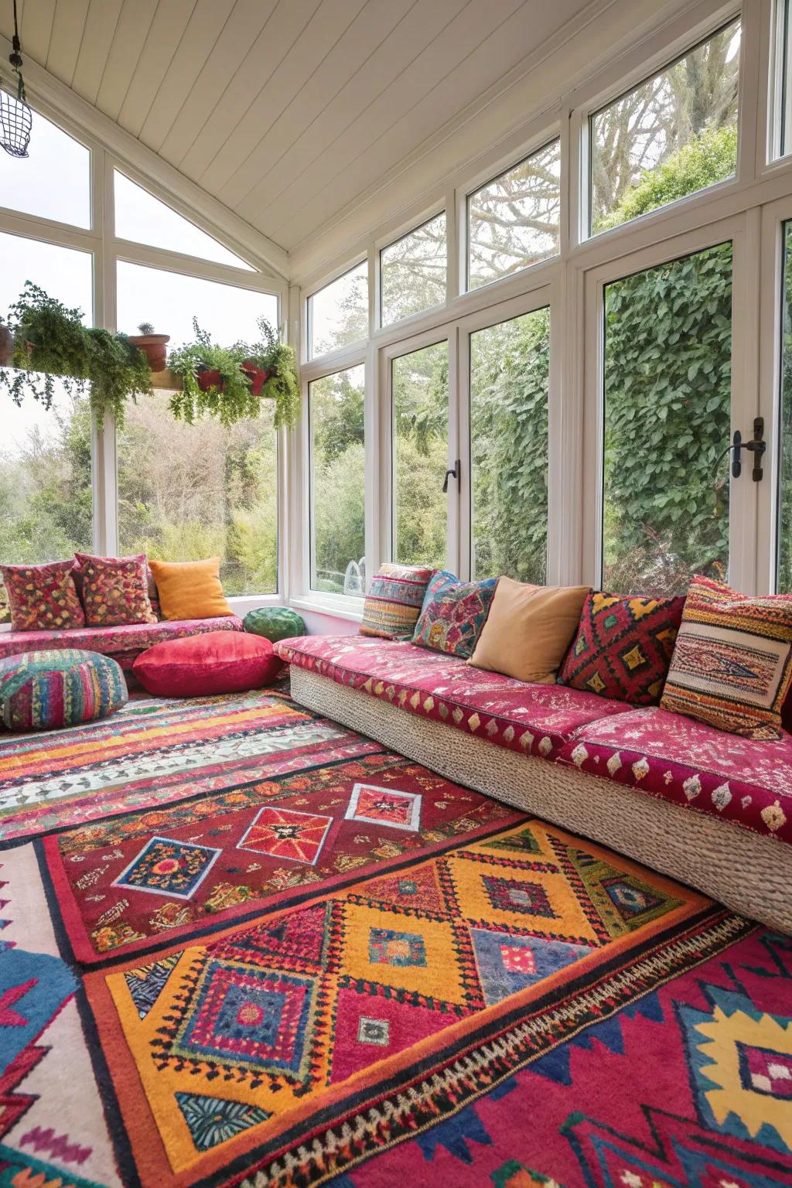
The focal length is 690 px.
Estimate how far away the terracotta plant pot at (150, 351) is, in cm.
479.7
